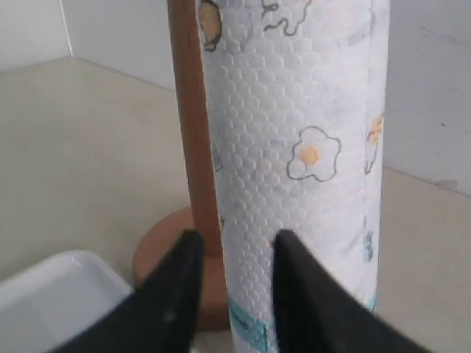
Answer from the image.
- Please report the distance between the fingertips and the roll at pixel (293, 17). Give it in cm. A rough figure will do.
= 8
